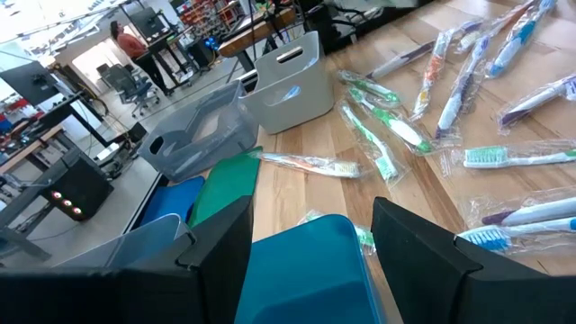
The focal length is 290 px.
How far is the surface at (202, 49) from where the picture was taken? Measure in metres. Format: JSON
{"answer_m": 5.44}
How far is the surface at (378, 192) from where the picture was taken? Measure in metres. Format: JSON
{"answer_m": 0.29}
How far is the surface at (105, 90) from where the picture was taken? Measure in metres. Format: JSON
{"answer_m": 4.48}
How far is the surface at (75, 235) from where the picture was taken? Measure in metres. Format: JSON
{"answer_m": 2.97}
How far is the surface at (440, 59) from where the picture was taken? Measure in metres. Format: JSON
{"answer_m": 0.41}
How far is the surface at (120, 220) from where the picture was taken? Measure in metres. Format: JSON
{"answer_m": 2.72}
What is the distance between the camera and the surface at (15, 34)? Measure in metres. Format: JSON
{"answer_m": 3.55}
